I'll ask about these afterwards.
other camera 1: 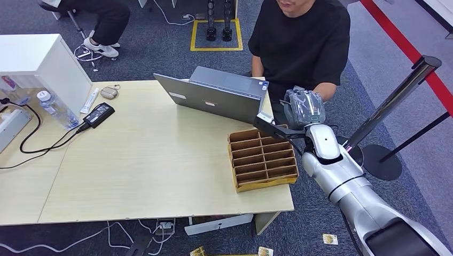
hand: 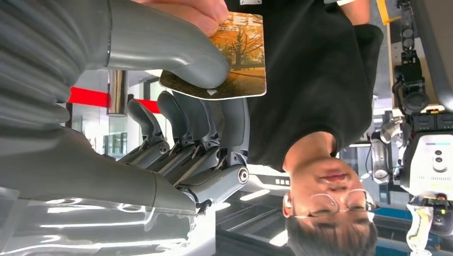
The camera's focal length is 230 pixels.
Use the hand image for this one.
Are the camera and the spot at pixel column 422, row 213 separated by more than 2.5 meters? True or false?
False
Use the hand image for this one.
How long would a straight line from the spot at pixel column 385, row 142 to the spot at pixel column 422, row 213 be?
About 0.41 meters
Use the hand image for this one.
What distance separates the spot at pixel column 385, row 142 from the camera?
About 1.34 meters
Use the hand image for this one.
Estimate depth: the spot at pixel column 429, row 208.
About 1.20 meters
